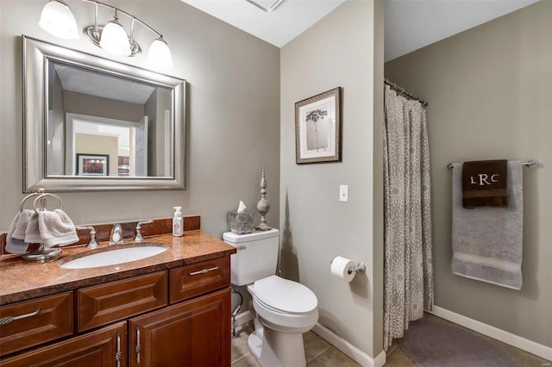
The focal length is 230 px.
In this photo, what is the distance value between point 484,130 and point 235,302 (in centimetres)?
248

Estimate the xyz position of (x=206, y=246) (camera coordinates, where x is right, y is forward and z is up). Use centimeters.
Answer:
(-38, 128, -35)

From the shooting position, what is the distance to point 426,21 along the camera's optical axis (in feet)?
6.12

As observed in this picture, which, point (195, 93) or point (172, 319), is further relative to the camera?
point (195, 93)

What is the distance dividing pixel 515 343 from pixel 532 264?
1.99 feet

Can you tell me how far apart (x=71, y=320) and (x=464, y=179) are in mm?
2579

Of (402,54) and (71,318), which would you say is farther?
(402,54)

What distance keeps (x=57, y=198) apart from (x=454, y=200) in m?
2.75

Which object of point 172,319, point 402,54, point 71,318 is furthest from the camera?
point 402,54

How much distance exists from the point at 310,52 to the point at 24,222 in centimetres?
205

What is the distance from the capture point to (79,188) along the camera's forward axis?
50.4 inches

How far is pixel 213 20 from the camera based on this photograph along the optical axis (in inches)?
70.4

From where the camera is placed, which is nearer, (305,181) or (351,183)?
(351,183)

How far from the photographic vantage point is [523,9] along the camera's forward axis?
171 cm

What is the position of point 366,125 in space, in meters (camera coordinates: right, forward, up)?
(0.59, 1.52, 0.38)

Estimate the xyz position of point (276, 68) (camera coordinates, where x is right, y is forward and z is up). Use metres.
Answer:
(0.00, 2.18, 1.08)

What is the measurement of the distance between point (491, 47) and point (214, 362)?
9.63 feet

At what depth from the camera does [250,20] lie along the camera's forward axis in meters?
1.83

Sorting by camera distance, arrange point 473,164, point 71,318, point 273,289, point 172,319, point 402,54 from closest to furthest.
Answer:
point 71,318 → point 172,319 → point 273,289 → point 473,164 → point 402,54

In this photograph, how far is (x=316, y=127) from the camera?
1.85 metres

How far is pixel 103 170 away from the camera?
1.36 m

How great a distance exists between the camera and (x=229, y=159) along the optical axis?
1874 millimetres

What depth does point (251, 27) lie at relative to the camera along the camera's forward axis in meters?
1.92
